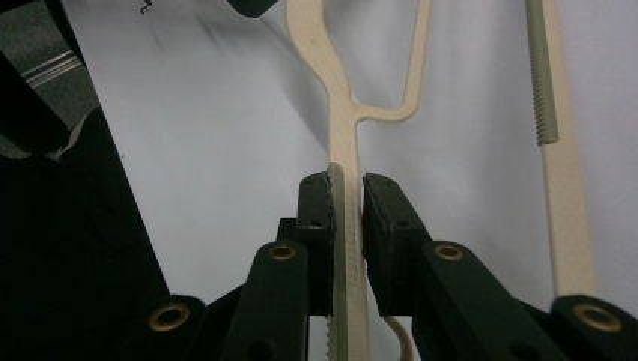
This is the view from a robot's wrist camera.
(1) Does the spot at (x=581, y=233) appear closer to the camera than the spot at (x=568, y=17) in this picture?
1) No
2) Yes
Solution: 2
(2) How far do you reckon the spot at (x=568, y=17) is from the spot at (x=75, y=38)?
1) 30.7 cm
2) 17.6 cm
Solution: 1
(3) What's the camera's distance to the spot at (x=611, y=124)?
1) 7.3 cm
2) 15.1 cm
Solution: 2
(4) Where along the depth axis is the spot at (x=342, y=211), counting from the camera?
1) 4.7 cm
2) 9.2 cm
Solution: 2
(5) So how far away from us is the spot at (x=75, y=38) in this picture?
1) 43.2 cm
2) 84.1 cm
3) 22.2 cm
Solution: 3
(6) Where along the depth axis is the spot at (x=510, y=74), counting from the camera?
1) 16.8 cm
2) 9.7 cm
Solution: 1
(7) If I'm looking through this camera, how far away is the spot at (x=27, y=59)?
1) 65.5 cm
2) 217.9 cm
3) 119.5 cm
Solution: 3
